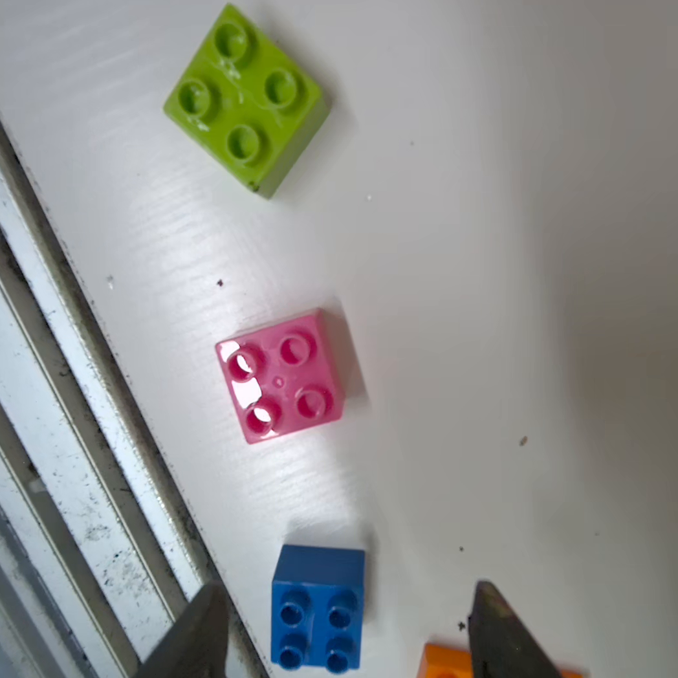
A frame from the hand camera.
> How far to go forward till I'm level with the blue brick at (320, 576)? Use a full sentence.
The forward offset of the blue brick at (320, 576) from the gripper's fingertips along the gripper's axis is 1.7 inches.
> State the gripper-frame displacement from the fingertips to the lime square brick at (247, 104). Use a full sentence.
In gripper coordinates, the offset from the fingertips to the lime square brick at (247, 104) is 1.1 inches to the left, 3.7 inches up and 3.1 inches forward.
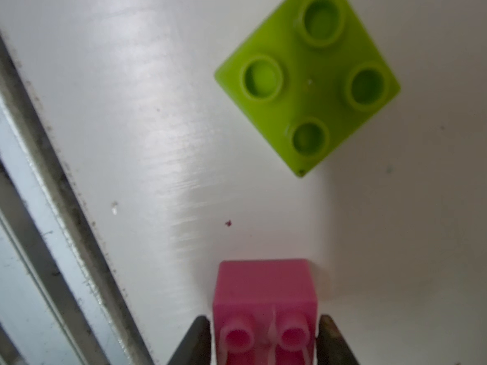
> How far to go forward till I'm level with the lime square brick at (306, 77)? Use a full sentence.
The forward offset of the lime square brick at (306, 77) from the gripper's fingertips along the gripper's axis is 0.4 inches.
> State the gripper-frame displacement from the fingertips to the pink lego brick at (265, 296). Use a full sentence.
In gripper coordinates, the offset from the fingertips to the pink lego brick at (265, 296) is 0.0 inches to the right, 0.8 inches up and 0.0 inches back.
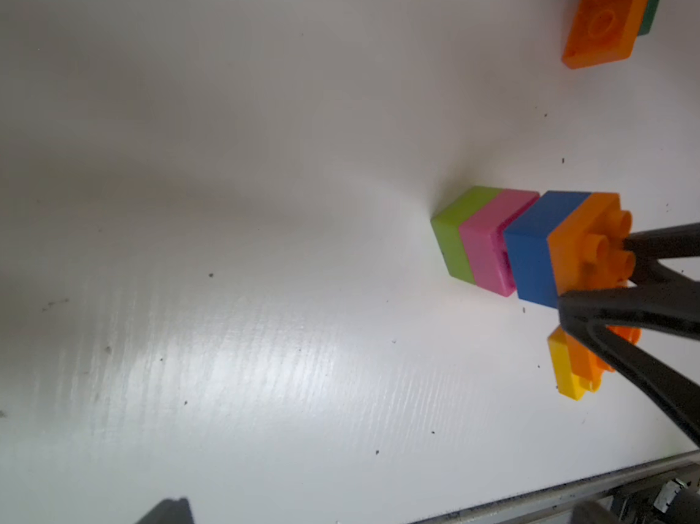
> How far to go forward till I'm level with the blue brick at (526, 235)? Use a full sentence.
The forward offset of the blue brick at (526, 235) from the gripper's fingertips along the gripper's axis is 3.5 inches.
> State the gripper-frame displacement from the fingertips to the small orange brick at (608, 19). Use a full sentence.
In gripper coordinates, the offset from the fingertips to the small orange brick at (608, 19) is 4.4 inches to the right, 4.3 inches up and 6.6 inches forward.
